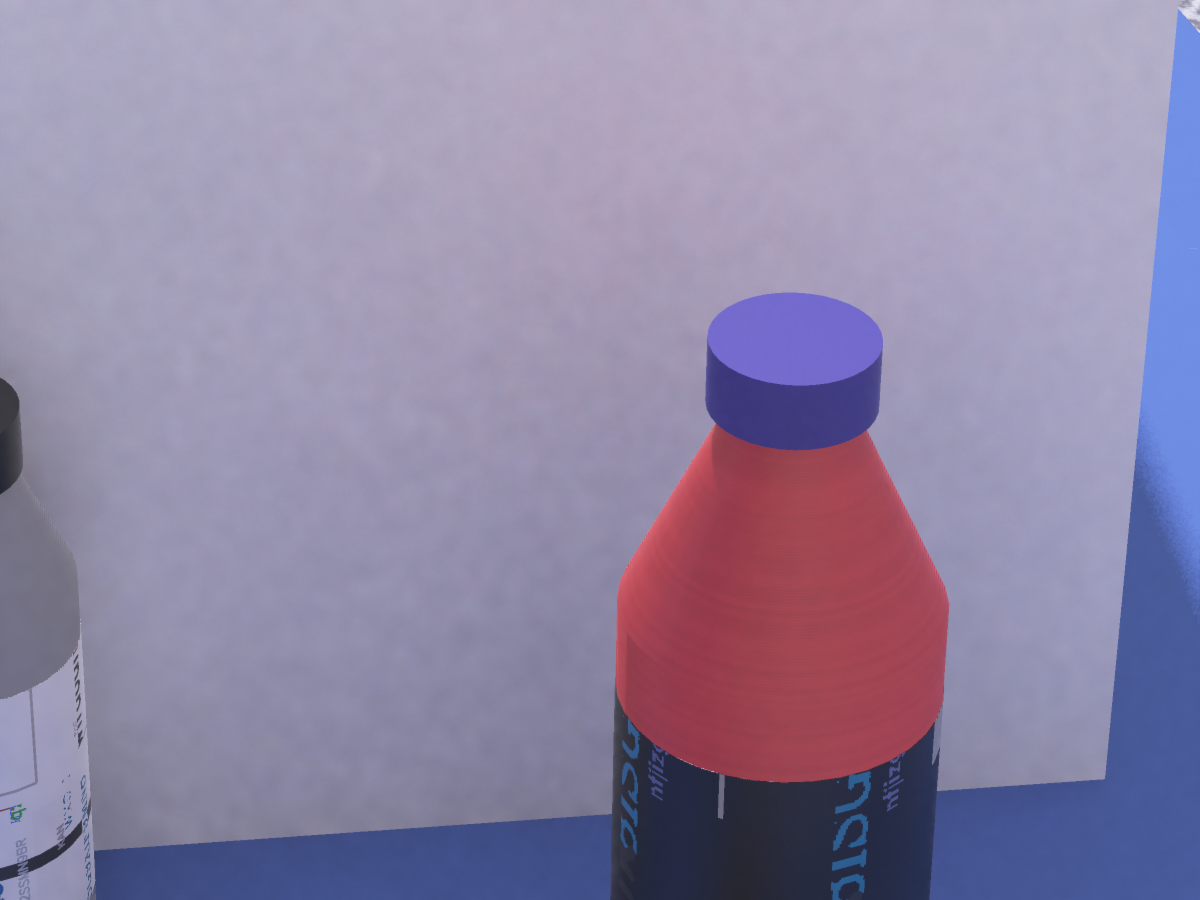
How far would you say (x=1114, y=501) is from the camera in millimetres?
939

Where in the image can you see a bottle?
(780, 638)

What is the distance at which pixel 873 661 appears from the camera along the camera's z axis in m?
0.793

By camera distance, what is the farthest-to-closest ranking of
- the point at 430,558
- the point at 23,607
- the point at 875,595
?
the point at 430,558 > the point at 23,607 > the point at 875,595

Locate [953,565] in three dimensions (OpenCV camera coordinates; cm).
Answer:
(7.2, 2.4, 94.3)

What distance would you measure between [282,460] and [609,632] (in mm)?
81

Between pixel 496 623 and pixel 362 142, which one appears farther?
pixel 496 623

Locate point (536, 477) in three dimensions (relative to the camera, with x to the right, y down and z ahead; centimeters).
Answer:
(-1.3, 0.5, 91.7)

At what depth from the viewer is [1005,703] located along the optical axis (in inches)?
37.96

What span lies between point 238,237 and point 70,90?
1.78 inches

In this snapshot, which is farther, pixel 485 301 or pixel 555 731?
pixel 555 731

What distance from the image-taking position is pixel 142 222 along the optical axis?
87.3cm

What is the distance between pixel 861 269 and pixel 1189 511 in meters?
0.192

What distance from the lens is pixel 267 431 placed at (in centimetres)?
90.3

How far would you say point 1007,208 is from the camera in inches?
35.32

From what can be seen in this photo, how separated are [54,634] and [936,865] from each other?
0.198 meters

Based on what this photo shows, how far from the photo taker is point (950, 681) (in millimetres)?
959

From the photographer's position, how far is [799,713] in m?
0.792
